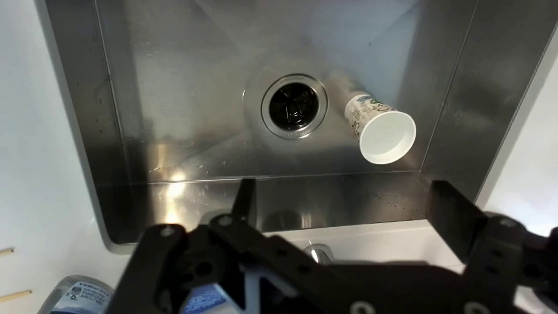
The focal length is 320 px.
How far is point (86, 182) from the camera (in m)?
0.358
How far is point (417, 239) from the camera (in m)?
0.515
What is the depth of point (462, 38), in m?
0.540
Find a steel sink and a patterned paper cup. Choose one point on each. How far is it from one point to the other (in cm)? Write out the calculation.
Steel sink: pixel (196, 87), depth ≈ 50.3 cm
Patterned paper cup: pixel (371, 115), depth ≈ 46.6 cm
Difference in the image plane ≈ 26.9 cm
Depth difference = 50.3 - 46.6 = 3.7 cm
Total distance = √(difference in the image plane² + depth difference²) = √(26.9² + 3.7²) = 27.2 cm
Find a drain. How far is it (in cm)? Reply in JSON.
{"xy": [294, 107], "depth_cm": 56.4}
